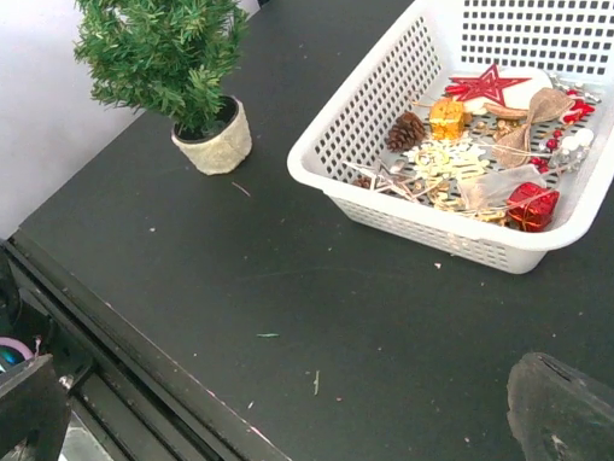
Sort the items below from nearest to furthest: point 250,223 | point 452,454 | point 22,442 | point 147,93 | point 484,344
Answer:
point 22,442
point 452,454
point 484,344
point 147,93
point 250,223

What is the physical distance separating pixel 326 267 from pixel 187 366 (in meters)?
0.175

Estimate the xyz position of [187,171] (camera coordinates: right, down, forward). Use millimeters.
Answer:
(-174, -85, 675)

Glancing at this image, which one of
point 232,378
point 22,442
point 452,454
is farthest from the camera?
point 232,378

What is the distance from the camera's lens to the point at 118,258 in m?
0.601

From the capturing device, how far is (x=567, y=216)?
38.4 cm

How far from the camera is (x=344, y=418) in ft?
1.321

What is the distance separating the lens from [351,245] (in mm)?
511

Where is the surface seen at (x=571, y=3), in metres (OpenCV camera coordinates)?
(0.283, -0.244, 0.516)

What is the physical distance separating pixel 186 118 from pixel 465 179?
33.0 centimetres

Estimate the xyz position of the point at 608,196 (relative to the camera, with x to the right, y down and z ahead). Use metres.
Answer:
(0.285, -0.033, 0.463)

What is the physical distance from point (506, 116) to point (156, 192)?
46.3 cm

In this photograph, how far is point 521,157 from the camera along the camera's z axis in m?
0.502

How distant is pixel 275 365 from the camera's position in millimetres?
450

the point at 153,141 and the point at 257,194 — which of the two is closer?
the point at 257,194

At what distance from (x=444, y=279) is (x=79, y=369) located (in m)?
0.394

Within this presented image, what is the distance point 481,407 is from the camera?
380mm

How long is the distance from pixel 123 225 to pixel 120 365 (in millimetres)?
211

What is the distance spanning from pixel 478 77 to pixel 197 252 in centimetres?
40.0

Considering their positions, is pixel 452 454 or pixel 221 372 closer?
pixel 452 454

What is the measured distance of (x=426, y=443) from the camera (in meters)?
0.374

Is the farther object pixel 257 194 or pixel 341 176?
pixel 257 194

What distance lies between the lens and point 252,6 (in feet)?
3.289
